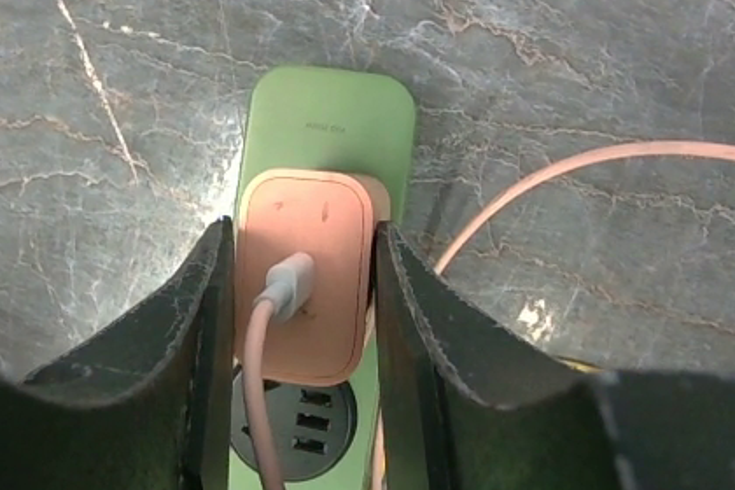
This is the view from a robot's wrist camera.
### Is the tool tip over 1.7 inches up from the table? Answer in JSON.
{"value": true}

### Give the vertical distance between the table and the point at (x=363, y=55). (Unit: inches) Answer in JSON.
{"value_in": 0}

